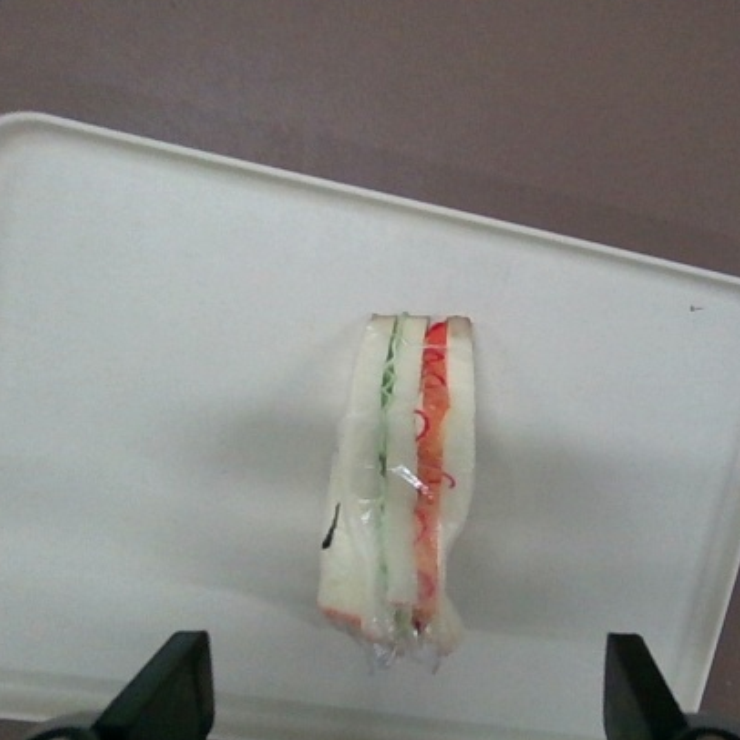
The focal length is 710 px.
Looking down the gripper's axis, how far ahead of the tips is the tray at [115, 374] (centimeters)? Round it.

16 centimeters

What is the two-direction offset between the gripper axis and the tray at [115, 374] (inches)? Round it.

left 6 inches; up 2 inches

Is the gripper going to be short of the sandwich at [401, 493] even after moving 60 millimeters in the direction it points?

yes

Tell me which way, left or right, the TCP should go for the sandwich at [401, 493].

left

